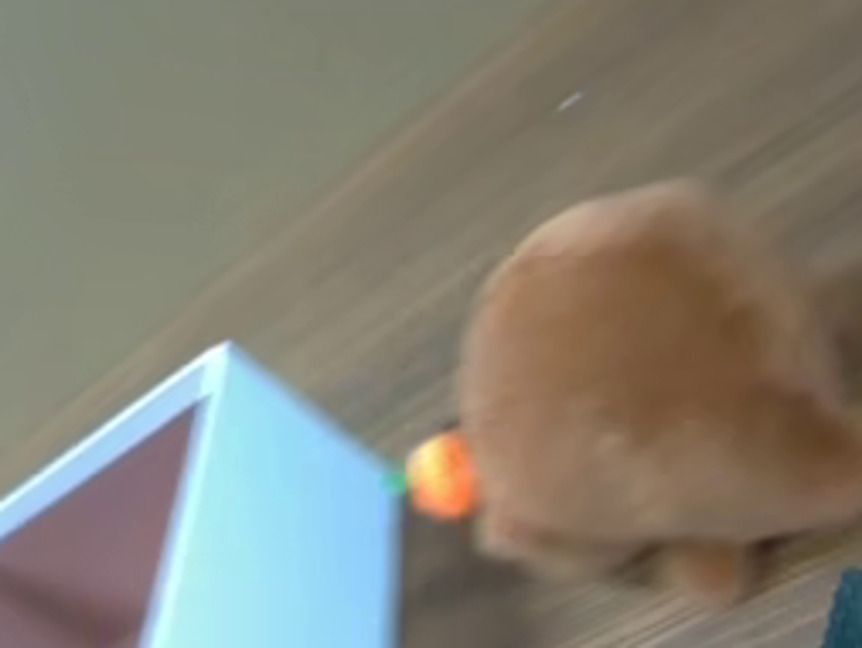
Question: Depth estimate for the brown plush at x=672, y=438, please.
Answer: around 9.9in

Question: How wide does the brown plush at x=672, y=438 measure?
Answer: around 4.0in

